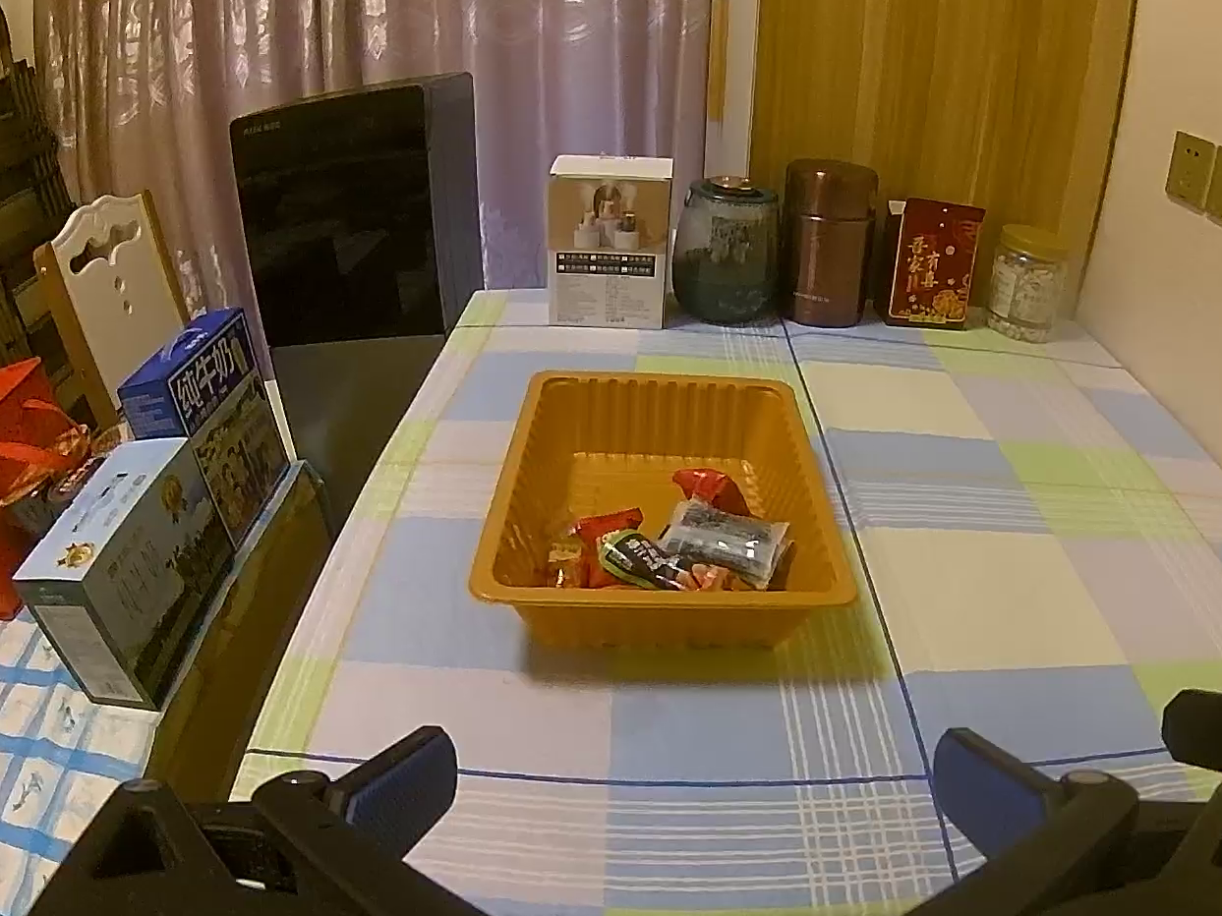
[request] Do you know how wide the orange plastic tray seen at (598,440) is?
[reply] Around 213 millimetres across.
